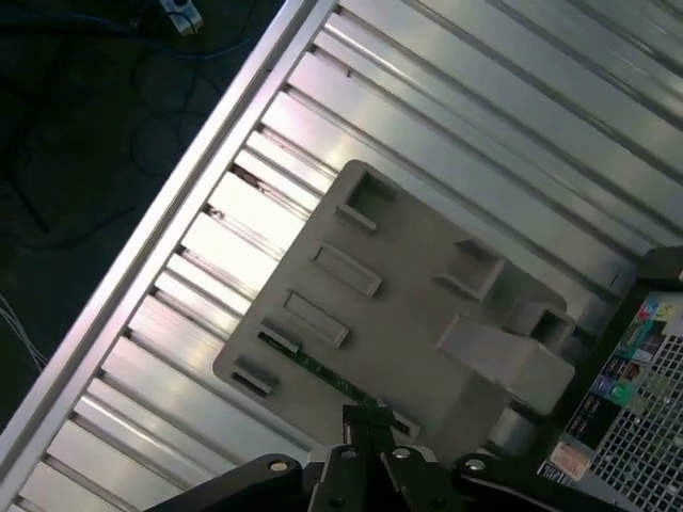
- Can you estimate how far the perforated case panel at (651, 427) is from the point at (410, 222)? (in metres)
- 0.210 metres
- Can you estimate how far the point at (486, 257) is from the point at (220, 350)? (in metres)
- 0.220 metres
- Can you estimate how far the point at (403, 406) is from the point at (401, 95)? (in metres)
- 0.254 metres
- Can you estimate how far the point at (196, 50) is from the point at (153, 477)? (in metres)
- 1.132 metres
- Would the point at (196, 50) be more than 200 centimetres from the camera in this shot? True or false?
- false
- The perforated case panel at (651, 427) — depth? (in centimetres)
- 26.5 centimetres
